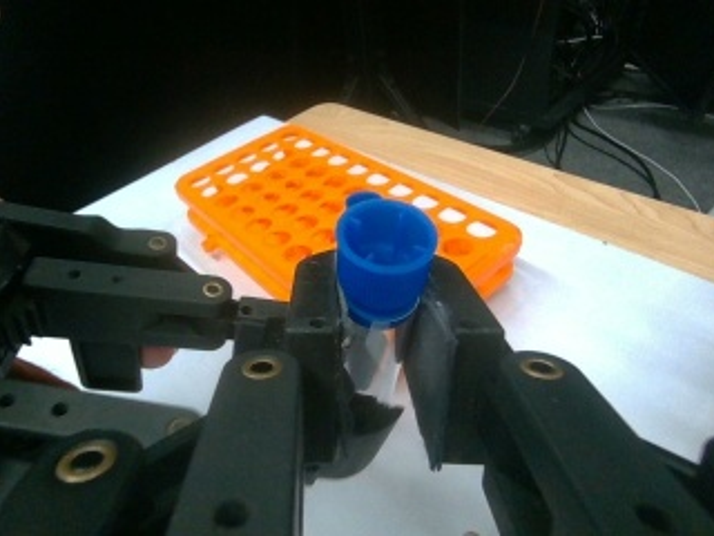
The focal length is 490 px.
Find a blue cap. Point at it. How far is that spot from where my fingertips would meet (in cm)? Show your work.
Where the fingertips would meet: at (363, 295), depth ≈ 11.2 cm
Blue cap: at (387, 233), depth ≈ 7.1 cm
Forward = object depth - fingertip depth = 7.1 - 11.2 = -4.1 cm
Right of the fingertips ≈ 0.0 cm
Down from the fingertips ≈ -1.1 cm
Distance = √(forward² + right² + down²) = √((-4.1)² + 0.0² + (-1.1)²) = 4.2 cm
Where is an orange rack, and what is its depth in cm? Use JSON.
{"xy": [264, 195], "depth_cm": 35.4}
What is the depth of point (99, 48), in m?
0.909
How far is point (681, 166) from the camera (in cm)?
140.0
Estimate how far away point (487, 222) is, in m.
0.291
